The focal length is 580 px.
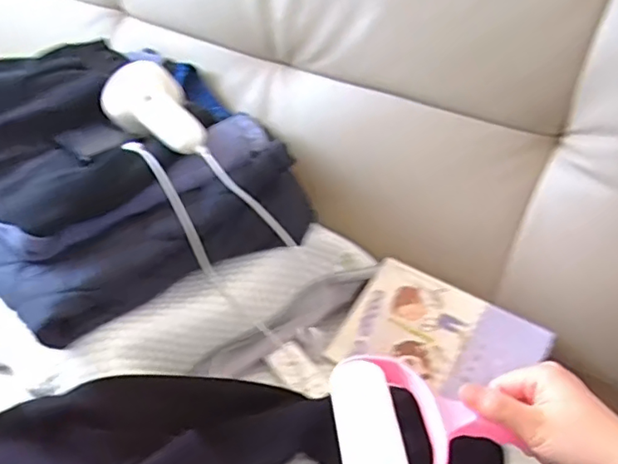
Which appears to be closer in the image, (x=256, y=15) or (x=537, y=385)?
(x=537, y=385)

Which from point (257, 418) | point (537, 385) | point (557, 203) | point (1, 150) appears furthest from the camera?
point (1, 150)

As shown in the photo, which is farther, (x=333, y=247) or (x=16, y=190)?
(x=333, y=247)

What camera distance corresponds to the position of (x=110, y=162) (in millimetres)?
563

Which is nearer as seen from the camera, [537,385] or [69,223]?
[537,385]

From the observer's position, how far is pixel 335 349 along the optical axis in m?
0.642

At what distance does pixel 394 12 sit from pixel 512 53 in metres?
0.146

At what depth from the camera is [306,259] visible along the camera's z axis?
26.21 inches

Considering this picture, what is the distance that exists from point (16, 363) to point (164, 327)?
158mm

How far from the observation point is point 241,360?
0.614 meters

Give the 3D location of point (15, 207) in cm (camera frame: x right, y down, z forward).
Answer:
(-27.6, -2.3, 54.1)

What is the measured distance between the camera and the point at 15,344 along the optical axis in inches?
23.39

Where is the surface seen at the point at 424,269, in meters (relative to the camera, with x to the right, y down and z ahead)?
(0.134, 0.044, 0.668)

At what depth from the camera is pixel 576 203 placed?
569mm

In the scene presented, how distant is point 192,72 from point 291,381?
0.476m

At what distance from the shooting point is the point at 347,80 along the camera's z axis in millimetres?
717

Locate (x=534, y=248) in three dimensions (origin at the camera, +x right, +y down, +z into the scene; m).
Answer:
(0.242, 0.017, 0.618)

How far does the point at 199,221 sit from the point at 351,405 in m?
0.229

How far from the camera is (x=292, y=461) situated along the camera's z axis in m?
0.504

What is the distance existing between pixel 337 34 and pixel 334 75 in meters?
0.050

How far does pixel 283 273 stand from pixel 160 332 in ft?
0.508

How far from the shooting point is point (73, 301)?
1.647 feet

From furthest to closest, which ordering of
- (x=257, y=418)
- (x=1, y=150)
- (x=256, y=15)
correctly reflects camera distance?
1. (x=256, y=15)
2. (x=1, y=150)
3. (x=257, y=418)
